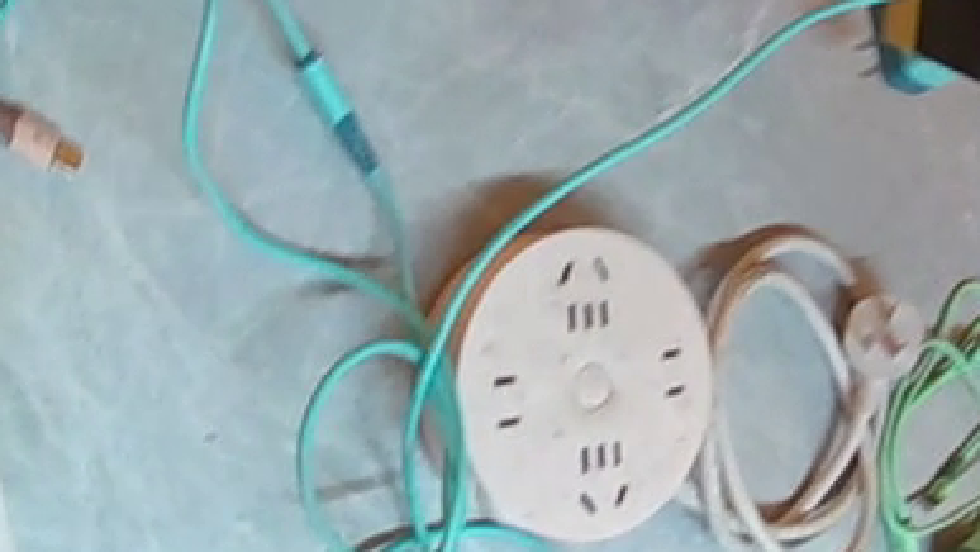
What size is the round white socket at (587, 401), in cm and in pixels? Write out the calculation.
Real span ≈ 10.1 cm
Opposite edges: (559, 231), (610, 535)
Apparent span = √((610 - 559)² + (535 - 231)²) = 308 px
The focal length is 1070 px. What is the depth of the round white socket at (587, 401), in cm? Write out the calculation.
Distance = focal length · real span / apparent span = 1070 · 10.1 / 308 = 35.1 cm
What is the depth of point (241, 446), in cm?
29.1
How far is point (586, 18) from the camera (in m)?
0.391
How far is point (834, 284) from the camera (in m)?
0.450
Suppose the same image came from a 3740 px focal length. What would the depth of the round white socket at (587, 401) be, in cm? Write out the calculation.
Distance = focal length · real span / apparent span = 3740 · 10.1 / 308 = 122.6 cm
